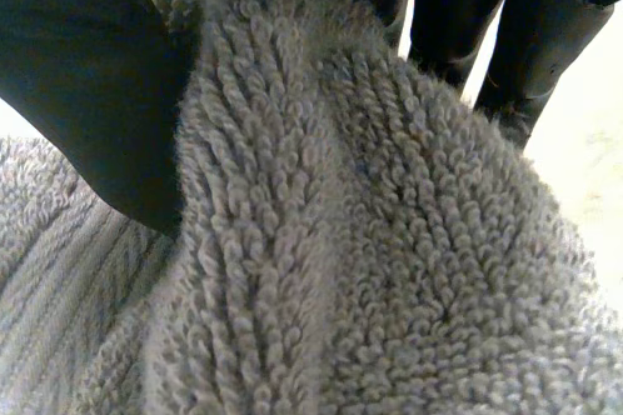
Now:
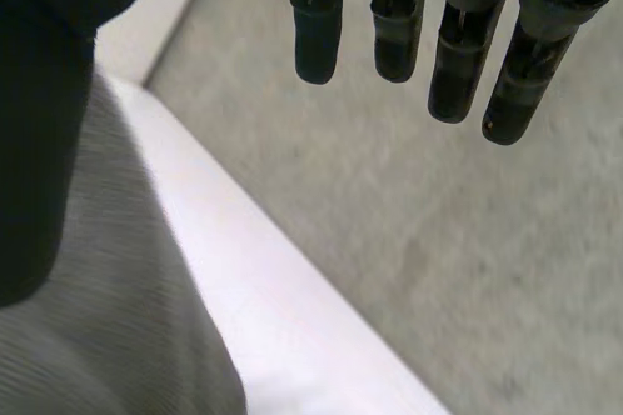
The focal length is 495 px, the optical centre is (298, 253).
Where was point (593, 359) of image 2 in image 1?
out of view
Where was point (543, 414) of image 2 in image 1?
out of view
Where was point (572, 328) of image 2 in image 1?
out of view
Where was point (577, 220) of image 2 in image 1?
out of view
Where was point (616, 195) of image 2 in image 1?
out of view
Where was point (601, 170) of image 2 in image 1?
out of view
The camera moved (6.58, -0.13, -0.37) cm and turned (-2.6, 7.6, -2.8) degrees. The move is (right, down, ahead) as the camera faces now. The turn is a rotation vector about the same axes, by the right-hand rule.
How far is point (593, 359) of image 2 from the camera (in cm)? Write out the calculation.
Match in image 1: out of view, so can't triangulate
Depth ≈ 50.9 cm
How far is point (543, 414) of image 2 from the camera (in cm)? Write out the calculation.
Match in image 1: out of view, so can't triangulate
Depth ≈ 53.3 cm
